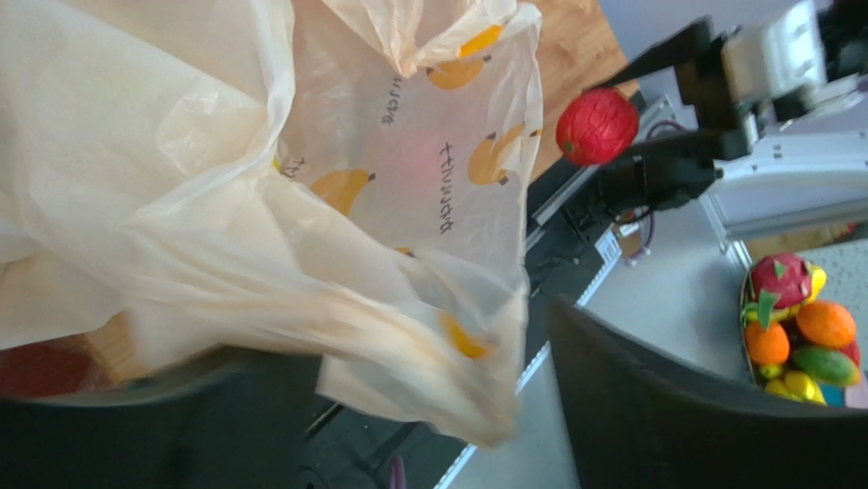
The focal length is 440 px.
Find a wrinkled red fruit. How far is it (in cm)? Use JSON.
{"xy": [781, 270], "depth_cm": 75.4}
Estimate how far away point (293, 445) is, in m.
0.114
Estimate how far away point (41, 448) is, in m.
0.046
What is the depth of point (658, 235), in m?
0.696
